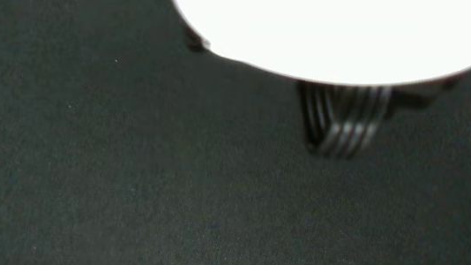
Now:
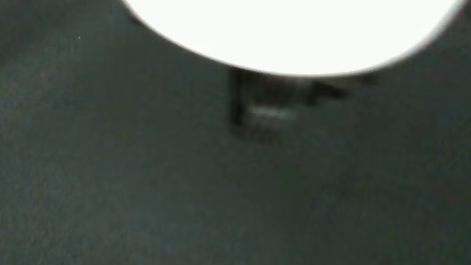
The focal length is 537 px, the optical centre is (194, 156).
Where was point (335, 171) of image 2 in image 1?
[452, 211]
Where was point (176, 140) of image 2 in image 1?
[241, 164]
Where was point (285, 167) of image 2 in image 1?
[384, 203]
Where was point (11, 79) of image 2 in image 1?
[28, 79]
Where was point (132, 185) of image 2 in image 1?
[182, 219]
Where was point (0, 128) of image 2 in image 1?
[14, 142]
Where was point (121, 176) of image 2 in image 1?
[167, 207]
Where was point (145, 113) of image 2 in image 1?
[201, 127]
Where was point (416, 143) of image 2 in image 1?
out of view
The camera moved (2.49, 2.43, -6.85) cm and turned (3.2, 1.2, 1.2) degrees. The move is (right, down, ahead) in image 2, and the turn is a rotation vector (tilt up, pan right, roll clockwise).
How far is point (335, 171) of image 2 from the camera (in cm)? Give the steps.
In image 1: (452, 211)
Lens distortion: small
With the camera's turn undone = (452, 211) rotated by (-3.2, -1.2, -1.2) degrees = (441, 236)
Shift in x = 441 − 335 = 106 px
Pixels from centre = 441 − 194 = 247 px
Depth = (focal length × move right − pixels from centre × move ahead) ÷ shift = (537 × 2.49 − 247 × (-6.85)) ÷ 106 = (1337.13 − (-1691.95)) ÷ 106 = 3029.08 ÷ 106 = 28.6 cm
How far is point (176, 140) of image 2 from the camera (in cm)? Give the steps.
In image 1: (241, 164)
Lens distortion: small
With the camera's turn undone = (241, 164) rotated by (-3.2, -1.2, -1.2) degrees = (230, 193)
Shift in x = 230 − 176 = 54 px
Pixels from centre = 230 − 194 = 36 px
Depth = (focal length × move right − pixels from centre × move ahead) ÷ shift = (537 × 2.49 − 36 × (-6.85)) ÷ 54 = (1337.13 − (-246.6)) ÷ 54 = 1583.73 ÷ 54 = 29.3 cm
